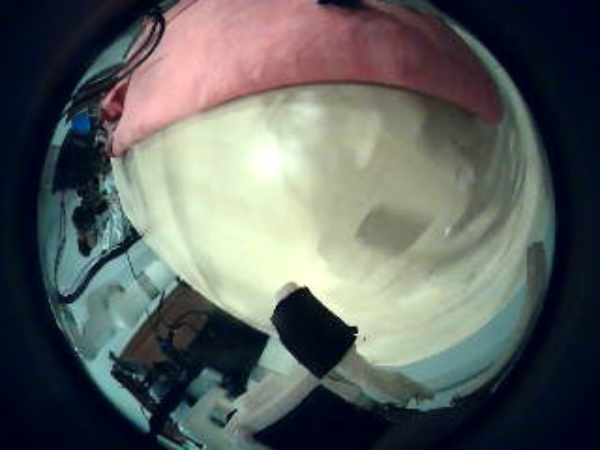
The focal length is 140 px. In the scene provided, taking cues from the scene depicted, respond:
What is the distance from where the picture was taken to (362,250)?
0.085 metres

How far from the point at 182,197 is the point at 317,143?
5.82 inches

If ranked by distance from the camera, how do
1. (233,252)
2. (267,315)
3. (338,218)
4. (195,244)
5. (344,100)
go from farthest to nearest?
(267,315), (195,244), (233,252), (338,218), (344,100)

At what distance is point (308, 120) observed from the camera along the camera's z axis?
60mm

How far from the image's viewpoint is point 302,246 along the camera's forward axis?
0.331ft

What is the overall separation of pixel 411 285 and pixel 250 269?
15.1 cm

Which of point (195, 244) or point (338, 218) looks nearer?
point (338, 218)

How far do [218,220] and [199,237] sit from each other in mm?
58

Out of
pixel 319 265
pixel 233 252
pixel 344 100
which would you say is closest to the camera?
pixel 344 100

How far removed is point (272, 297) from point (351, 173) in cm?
15.8

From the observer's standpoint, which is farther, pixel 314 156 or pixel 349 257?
pixel 349 257

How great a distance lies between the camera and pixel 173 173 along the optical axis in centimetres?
11.5

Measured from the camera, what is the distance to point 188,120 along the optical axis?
0.079 meters

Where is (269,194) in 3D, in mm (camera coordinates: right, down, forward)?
(-17, -17, 89)

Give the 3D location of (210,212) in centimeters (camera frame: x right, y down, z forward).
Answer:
(-7.9, -0.8, 11.9)

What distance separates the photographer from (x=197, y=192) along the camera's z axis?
0.113 m

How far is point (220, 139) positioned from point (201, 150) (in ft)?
0.078

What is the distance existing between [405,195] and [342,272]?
6.9cm

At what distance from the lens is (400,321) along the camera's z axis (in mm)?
110

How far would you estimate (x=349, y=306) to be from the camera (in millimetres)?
120

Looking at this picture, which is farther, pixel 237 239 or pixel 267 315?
pixel 267 315

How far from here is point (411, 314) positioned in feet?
0.325

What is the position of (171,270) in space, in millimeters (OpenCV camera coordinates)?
(-410, 164, 354)
